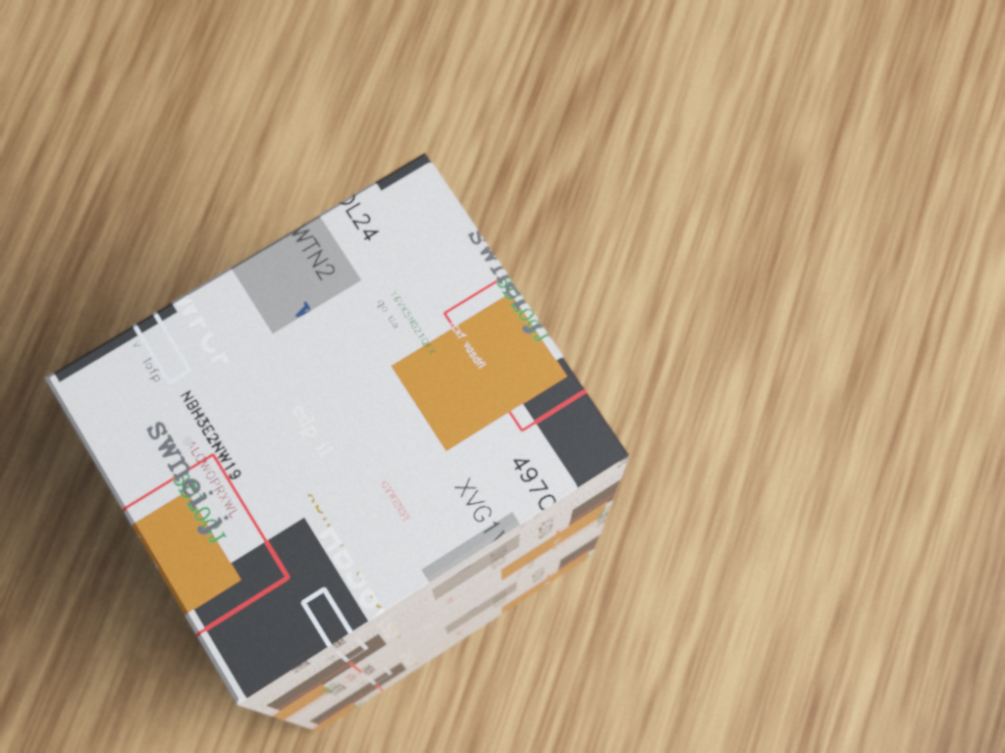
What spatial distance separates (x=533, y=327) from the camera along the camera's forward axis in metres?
0.288

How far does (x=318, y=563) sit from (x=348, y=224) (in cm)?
6.2

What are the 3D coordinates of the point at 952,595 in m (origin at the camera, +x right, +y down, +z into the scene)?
(0.113, 0.055, 0.402)

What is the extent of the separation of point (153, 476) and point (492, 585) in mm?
84

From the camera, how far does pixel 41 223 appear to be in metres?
0.427

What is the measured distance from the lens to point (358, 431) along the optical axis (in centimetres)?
28.3

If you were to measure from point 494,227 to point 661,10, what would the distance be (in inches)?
3.09

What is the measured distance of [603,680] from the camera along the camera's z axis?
0.397 metres

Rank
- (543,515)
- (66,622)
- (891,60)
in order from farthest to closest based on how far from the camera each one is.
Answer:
1. (891,60)
2. (66,622)
3. (543,515)

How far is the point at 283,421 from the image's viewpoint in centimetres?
28.4

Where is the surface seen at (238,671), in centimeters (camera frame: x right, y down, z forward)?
(-4.5, 5.0, 27.3)

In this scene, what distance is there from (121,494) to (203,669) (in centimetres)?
12.8

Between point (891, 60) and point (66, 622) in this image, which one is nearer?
point (66, 622)

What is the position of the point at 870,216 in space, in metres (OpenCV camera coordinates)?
(0.098, -0.043, 0.427)

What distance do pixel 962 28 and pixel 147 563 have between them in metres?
0.261

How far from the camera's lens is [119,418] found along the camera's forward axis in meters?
0.284

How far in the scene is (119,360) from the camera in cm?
28.7

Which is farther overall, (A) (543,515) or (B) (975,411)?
(B) (975,411)

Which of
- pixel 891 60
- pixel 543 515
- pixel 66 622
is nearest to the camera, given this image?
pixel 543 515

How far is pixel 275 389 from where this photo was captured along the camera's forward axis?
0.936 ft

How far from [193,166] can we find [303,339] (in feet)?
0.521

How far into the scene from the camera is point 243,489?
0.922 feet
